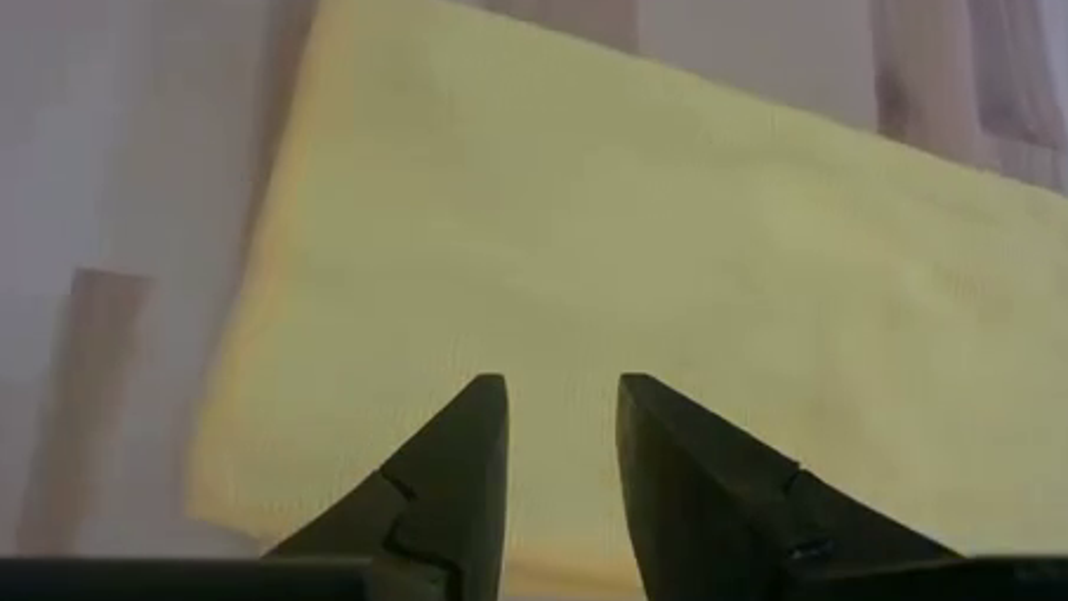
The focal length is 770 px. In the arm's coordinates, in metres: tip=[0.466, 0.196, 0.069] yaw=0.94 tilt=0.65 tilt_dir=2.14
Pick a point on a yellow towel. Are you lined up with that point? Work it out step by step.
Yellow towel: pixel (562, 218)
Going straight down, the gripper lands at: (442, 423)
Gap right in the image ≈ 0.032 m
Gap up in the image ≈ 0.054 m
Image right, in the arm's axes = (cos(yaw), sin(yaw)) = (cos(0.94), sin(0.94)) = (0.590, 0.808)
Image up, in the arm's axes = (-sin(yaw), cos(yaw)) = (-0.808, 0.590)
Move = gap right × image right + gap up × image up = 0.032 × (0.590, 0.808) + 0.054 × (-0.808, 0.590) = (-0.025, 0.058) m
Target = tip + move = (0.466, 0.196) + (-0.025, 0.058) = (0.441, 0.254) m
Distance to move = √((-0.025)² + 0.058²) = 0.063 m
Lined up (within 0.02 m)? 0.063 ≥ 0.02, so no
